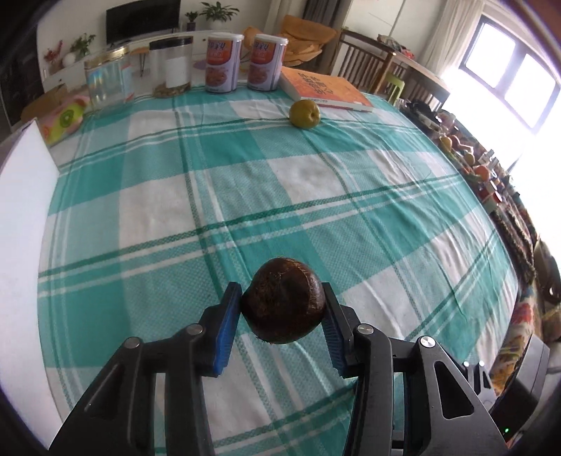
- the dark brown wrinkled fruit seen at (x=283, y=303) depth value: 0.10 m
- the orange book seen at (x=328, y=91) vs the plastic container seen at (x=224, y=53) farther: the orange book
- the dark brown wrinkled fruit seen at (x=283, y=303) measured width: 0.04 m
